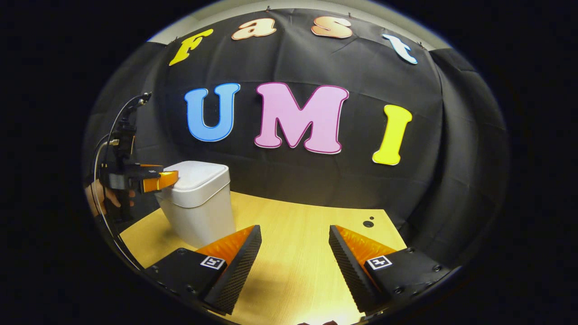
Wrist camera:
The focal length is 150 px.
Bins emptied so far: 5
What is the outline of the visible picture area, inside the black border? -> Round, like a circle
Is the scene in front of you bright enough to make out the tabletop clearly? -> Yes, the tabletop is well lit and easy to see.
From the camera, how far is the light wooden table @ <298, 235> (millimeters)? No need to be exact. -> 490 mm
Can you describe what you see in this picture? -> A fisheye view shows two gripper fingers over a light wooden table with a white bin on it, another gripper at the left, and colourful letters reading "Fast UMI" on a black curtain behind.
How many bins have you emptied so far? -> You have told me that 5 bins have been emptied so far.
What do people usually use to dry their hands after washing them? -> A towel
